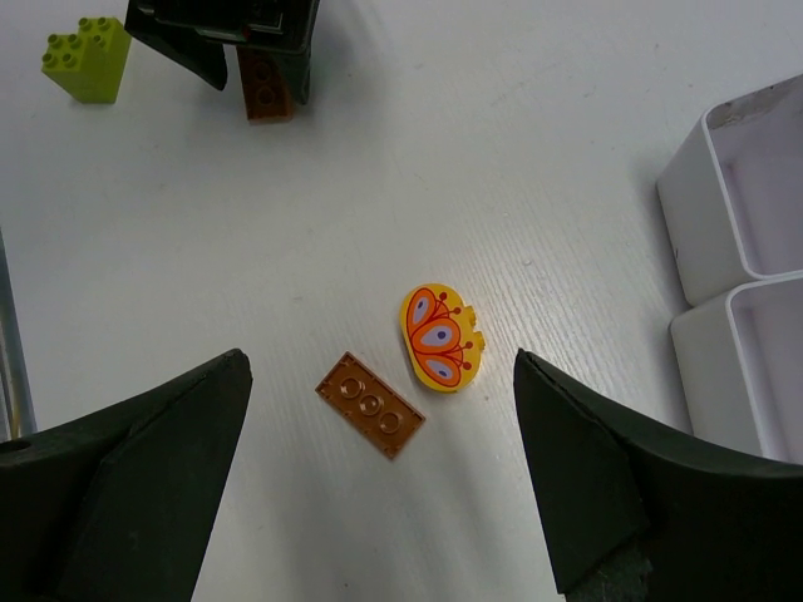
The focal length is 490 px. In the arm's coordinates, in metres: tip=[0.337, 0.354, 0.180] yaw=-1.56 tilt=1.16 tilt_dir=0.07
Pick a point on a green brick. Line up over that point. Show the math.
Green brick: at (84, 62)
Going straight down, the gripper lands at: (422, 404)
Error right in the picture ≈ -0.245 m
Error up in the picture ≈ 0.244 m
Picture right, in the arm's axes = (cos(yaw), sin(yaw)) = (cos(-1.56), sin(-1.56)) = (0.011, -1.000)
Picture up, in the arm's axes = (-sin(yaw), cos(yaw)) = (1.000, 0.011)
Move = error right × picture right + error up × picture up = -0.245 × (0.011, -1.000) + 0.244 × (1.000, 0.011) = (0.241, 0.248) m
Goal = tip + move = (0.337, 0.354) + (0.241, 0.248) = (0.578, 0.602) m
Length of the move = √(0.241² + 0.248²) = 0.346 m
Lined up before the move (within 0.02 m)? 0.346 ≥ 0.02, so no
